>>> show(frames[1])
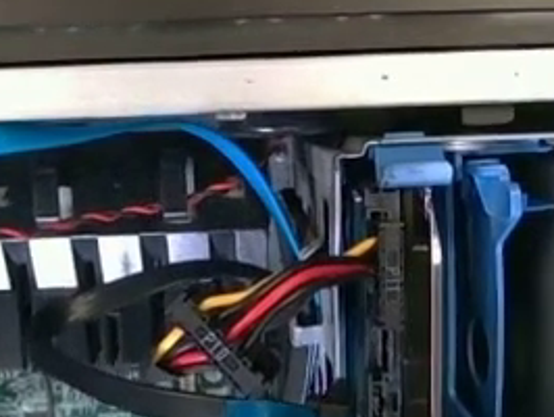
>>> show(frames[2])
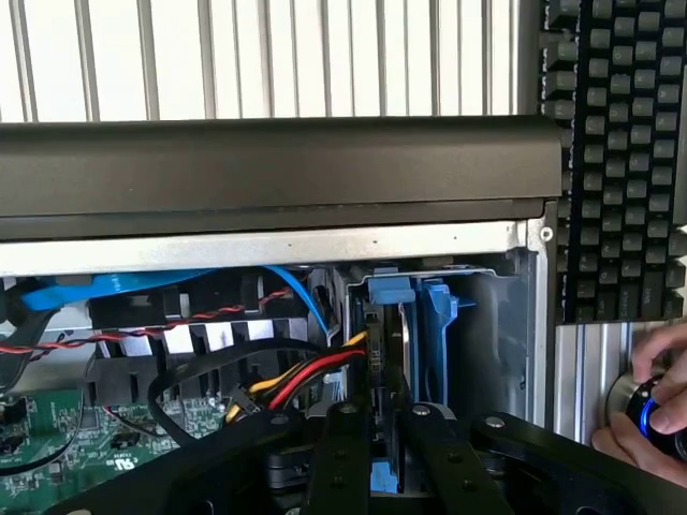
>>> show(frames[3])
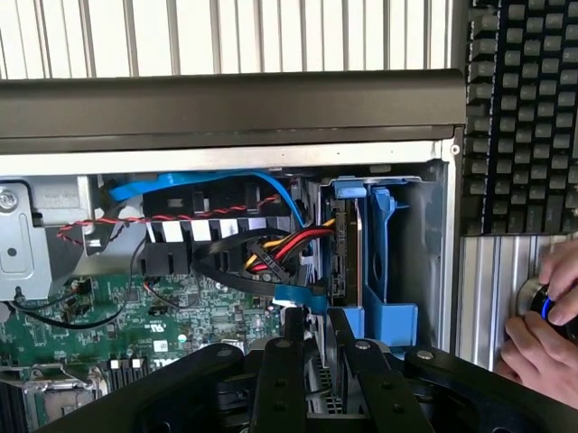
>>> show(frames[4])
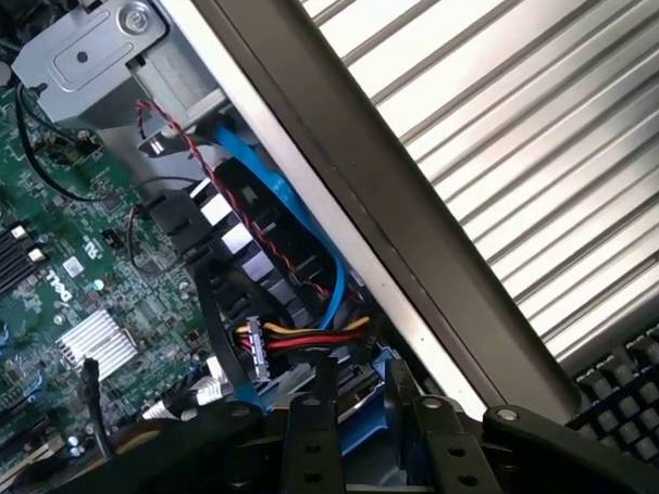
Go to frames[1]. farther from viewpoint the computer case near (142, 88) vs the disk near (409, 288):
the disk
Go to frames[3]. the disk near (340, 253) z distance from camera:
0.208 m
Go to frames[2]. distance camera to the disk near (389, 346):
0.168 m
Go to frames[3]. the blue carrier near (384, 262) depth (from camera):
0.233 m
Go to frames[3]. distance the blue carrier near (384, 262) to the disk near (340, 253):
0.042 m
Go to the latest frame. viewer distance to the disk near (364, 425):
0.224 m
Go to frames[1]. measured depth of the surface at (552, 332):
0.238 m
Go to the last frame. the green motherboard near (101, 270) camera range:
0.329 m
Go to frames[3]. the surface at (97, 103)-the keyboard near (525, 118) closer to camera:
the surface at (97, 103)
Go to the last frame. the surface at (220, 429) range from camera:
0.095 m
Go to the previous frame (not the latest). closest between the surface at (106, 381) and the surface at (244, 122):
the surface at (244, 122)
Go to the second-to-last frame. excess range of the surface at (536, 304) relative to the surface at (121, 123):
0.194 m
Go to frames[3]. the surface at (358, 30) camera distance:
0.339 m
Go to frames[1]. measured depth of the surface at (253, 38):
0.170 m
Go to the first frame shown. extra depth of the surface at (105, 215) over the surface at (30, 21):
0.058 m
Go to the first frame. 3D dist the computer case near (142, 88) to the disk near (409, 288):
0.078 m
